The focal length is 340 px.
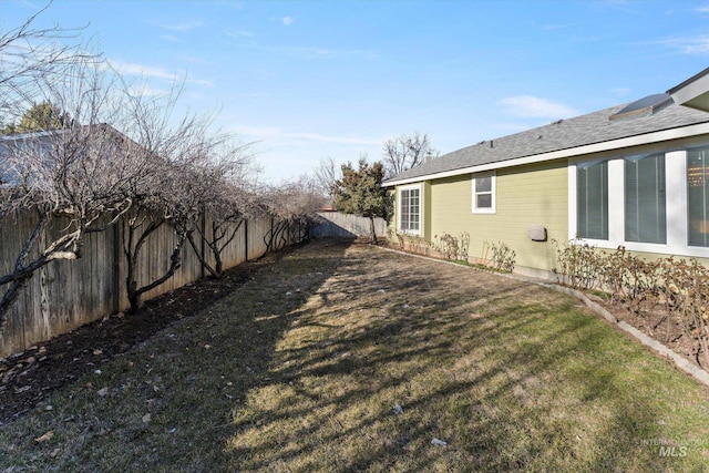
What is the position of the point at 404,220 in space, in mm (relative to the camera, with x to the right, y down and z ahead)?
(2169, -667, 14695)

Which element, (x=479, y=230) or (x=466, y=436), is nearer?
(x=466, y=436)

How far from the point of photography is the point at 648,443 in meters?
2.50

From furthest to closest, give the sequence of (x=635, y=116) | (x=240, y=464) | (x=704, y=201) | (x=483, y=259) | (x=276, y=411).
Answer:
(x=483, y=259) > (x=635, y=116) > (x=704, y=201) > (x=276, y=411) > (x=240, y=464)

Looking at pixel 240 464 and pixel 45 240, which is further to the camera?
pixel 45 240

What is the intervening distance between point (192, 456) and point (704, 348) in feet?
15.6

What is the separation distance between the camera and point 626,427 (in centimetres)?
269

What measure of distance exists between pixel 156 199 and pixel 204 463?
4064 mm

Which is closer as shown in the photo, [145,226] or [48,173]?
[48,173]

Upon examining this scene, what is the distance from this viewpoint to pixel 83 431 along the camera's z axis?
8.54 feet

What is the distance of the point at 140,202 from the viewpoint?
499 cm

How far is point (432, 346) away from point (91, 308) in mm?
4679

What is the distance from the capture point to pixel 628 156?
635 cm

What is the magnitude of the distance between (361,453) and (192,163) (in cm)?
489

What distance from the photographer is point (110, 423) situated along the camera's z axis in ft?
8.90

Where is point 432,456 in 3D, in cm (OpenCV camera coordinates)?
(54, 153, 237)

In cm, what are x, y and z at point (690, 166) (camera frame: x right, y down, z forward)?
(537, -112, 546)

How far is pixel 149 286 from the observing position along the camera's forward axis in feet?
18.3

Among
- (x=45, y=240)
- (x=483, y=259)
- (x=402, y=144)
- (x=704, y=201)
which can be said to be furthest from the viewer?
(x=402, y=144)

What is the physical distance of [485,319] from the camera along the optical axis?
5039 mm

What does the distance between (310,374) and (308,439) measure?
3.27 feet

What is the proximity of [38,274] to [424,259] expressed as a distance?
961cm

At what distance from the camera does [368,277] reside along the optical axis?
8398 mm
